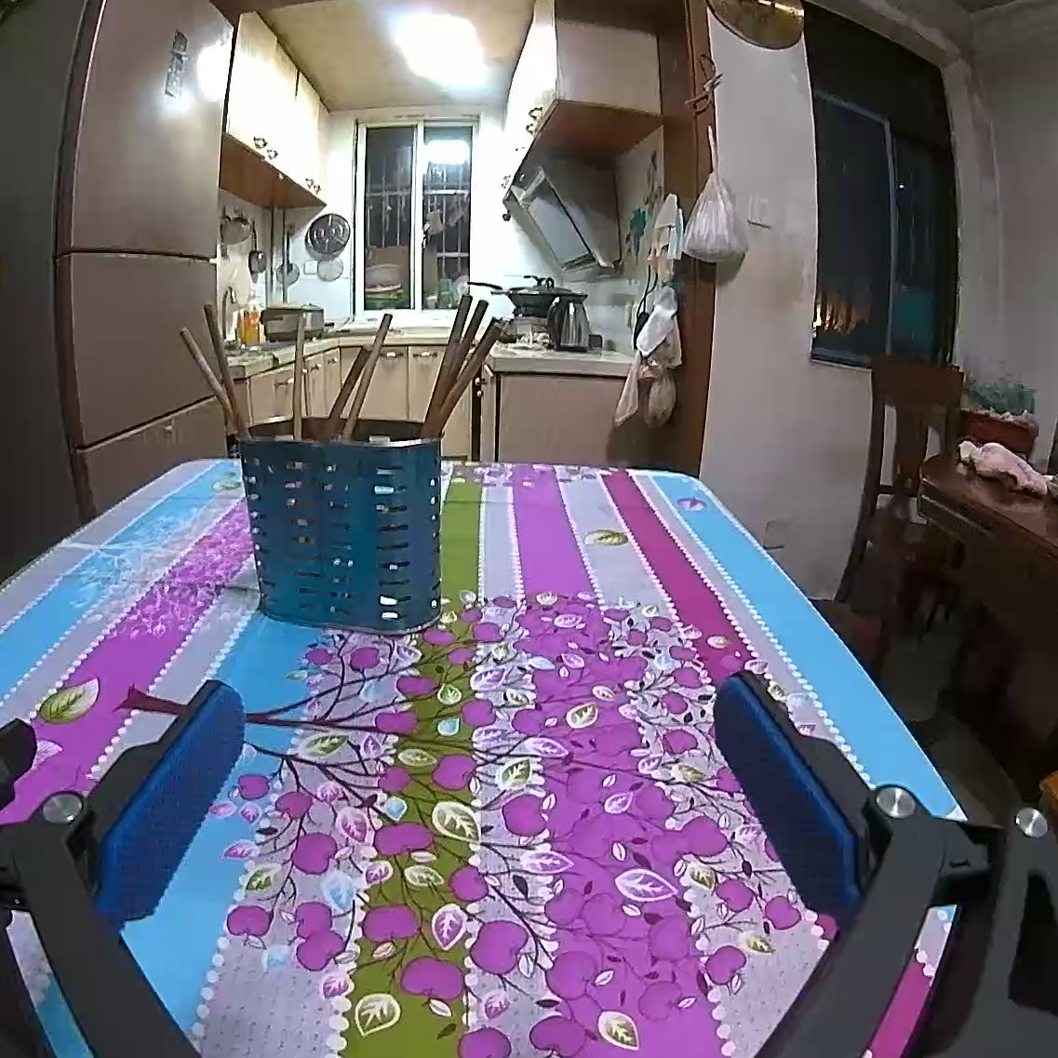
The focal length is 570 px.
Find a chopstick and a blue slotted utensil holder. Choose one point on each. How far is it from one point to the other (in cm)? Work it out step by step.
Chopstick: at (437, 418), depth: about 36.7 cm
Blue slotted utensil holder: at (344, 519), depth: about 37.2 cm
Offset across the image: about 9.1 cm
Depth offset = 37.2 - 36.7 = 0.5 cm
Total distance = sqrt(offset across the image^2 + depth offset^2) = sqrt(9.1^2 + 0.5^2) = 9.1 cm
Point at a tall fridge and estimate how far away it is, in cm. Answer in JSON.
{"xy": [75, 141], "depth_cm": 60.8}
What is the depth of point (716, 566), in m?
0.512
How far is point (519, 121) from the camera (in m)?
2.153
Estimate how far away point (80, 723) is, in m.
0.282
